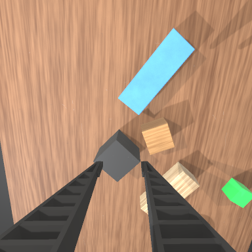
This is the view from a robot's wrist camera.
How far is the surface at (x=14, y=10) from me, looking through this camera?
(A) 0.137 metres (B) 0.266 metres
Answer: B
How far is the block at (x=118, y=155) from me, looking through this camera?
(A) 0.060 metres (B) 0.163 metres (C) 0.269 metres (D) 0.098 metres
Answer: C
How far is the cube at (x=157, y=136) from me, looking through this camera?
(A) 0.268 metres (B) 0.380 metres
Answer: A
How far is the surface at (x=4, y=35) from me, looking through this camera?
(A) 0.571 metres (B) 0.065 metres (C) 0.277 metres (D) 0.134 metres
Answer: C
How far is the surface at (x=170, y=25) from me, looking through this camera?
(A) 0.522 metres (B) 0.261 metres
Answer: B
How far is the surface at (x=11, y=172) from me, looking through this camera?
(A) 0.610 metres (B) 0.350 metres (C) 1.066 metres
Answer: B
